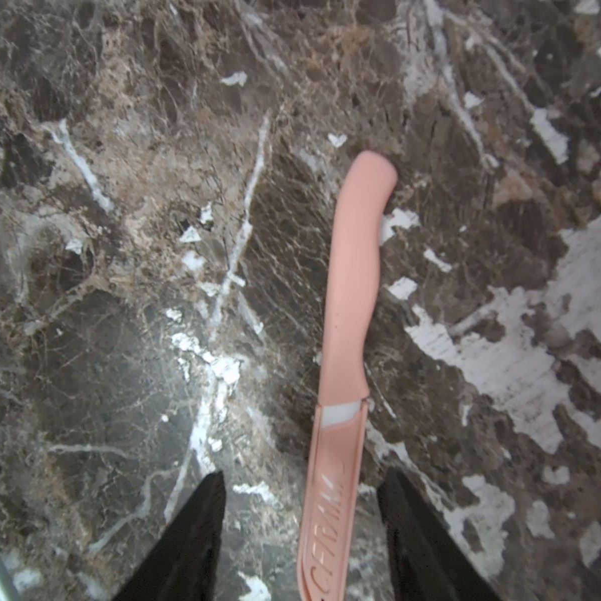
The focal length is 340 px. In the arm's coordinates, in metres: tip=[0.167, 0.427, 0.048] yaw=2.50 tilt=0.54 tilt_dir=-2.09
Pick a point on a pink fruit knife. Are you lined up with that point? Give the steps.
Pink fruit knife: pixel (336, 432)
Going straight down, the gripper lands at: (308, 453)
Gap right in the picture ≈ 0.010 m
Gap up in the picture ≈ 0.008 m
Picture right, in the arm's axes = (cos(yaw), sin(yaw)) = (cos(2.50), sin(2.50)) = (-0.801, 0.598)
Picture up, in the arm's axes = (-sin(yaw), cos(yaw)) = (-0.598, -0.801)
Move = gap right · picture right + gap up · picture up = 0.010 · (-0.801, 0.598) + 0.008 · (-0.598, -0.801) = (-0.013, 0.000) m
Target = tip + move = (0.167, 0.427) + (-0.013, 0.000) = (0.154, 0.427) m
Length of the move = √((-0.013)² + 0.000²) = 0.013 m
Lined up (within 0.02 m)? 0.013 < 0.02, so yes
